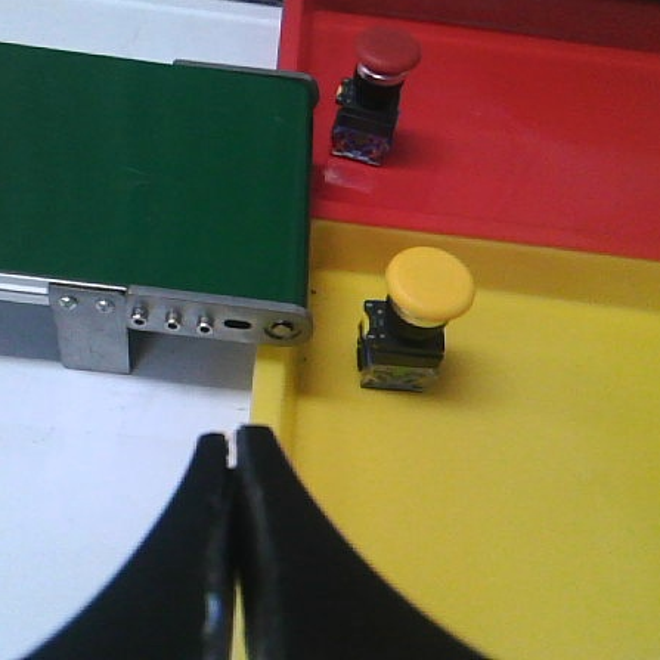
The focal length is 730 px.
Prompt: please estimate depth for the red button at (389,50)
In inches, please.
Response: 15.9 inches

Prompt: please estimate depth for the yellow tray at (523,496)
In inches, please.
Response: 13.2 inches

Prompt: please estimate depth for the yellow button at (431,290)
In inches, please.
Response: 12.1 inches

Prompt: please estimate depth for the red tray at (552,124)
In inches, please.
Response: 19.4 inches

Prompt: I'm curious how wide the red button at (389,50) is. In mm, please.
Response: 34 millimeters

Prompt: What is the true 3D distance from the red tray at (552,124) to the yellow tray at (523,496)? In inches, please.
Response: 10.7 inches

